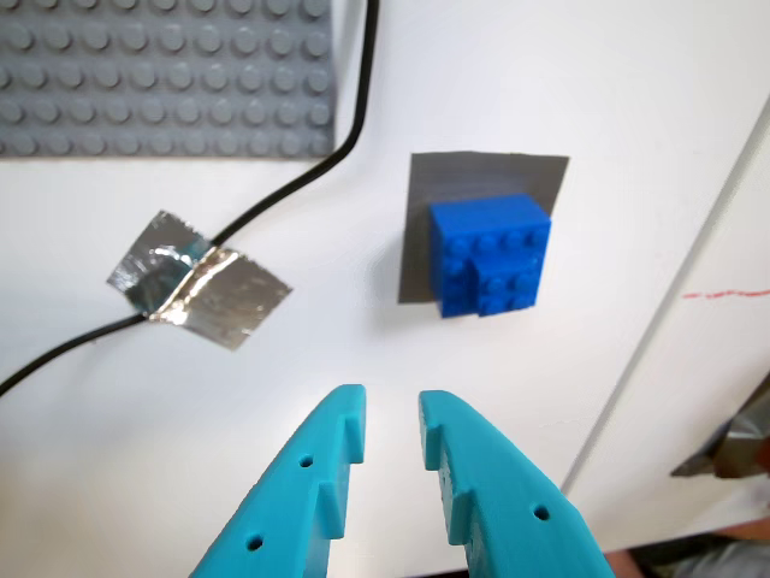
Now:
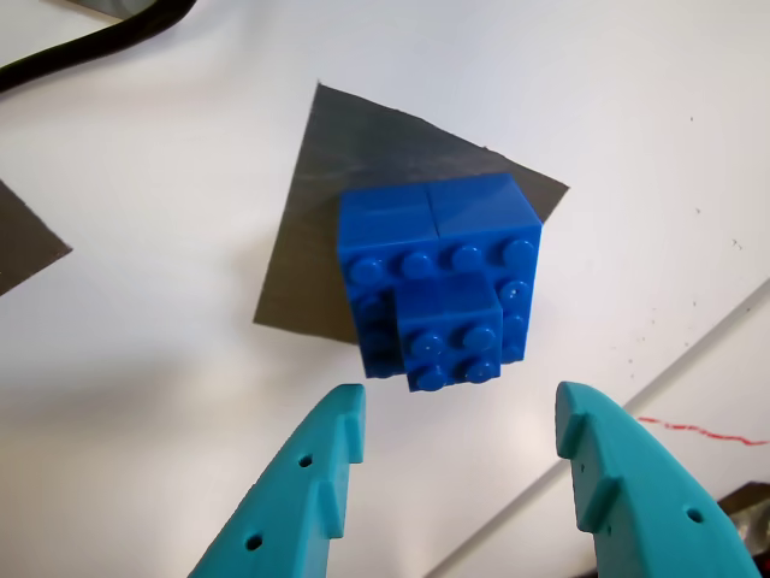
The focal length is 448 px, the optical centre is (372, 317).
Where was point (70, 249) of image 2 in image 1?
[293, 289]
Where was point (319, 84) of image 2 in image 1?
[412, 153]
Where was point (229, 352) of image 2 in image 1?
[383, 328]
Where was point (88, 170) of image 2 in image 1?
[300, 240]
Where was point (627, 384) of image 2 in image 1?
[663, 275]
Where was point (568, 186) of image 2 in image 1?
[569, 157]
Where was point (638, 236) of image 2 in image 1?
[627, 171]
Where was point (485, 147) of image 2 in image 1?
[511, 153]
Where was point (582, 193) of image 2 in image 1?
[580, 157]
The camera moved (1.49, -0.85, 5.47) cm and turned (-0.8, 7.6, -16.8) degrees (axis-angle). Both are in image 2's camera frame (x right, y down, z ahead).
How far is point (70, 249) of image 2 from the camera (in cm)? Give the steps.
Same point in image 1: (293, 289)
Lens distortion: small
With the camera's turn undone = (293, 289) rotated by (0.8, -7.6, 16.8) degrees = (244, 251)
Disparity in x = 244 − 70 = 174 px
Pixels from centre = 244 − 372 = -128 px
Depth = (focal length × move right − pixels from centre × move ahead) ÷ disparity = (448 × 1.49 − (-128) × 5.47) ÷ 174 = (667.52 − (-700.16)) ÷ 174 = 1367.68 ÷ 174 = 7.9 cm
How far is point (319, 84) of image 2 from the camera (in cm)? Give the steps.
Same point in image 1: (412, 153)
Lens distortion: small
With the camera's turn undone = (412, 153) rotated by (0.8, -7.6, 16.8) degrees = (400, 158)
Disparity in x = 400 − 319 = 81 px
Pixels from centre = 400 − 372 = 28 px
Depth = (focal length × move right − pixels from centre × move ahead) ÷ disparity = (448 × 1.49 − 28 × 5.47) ÷ 81 = (667.52 − 153.16) ÷ 81 = 514.36 ÷ 81 = 6.4 cm
